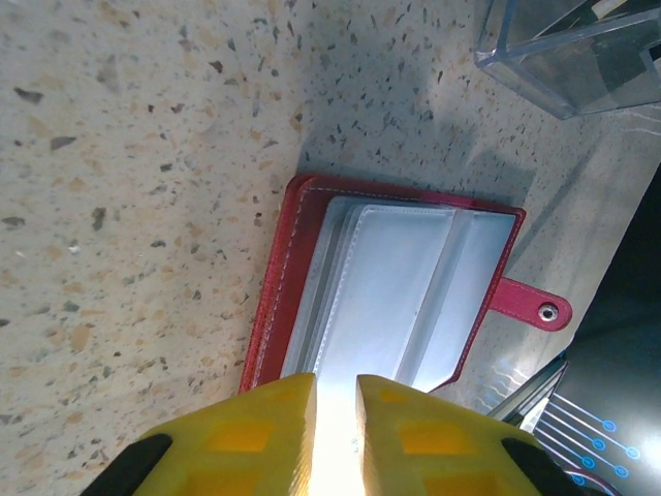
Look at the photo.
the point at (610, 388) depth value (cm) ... 61
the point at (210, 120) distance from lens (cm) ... 8
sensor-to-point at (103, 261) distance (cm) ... 8
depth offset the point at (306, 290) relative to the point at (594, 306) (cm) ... -50
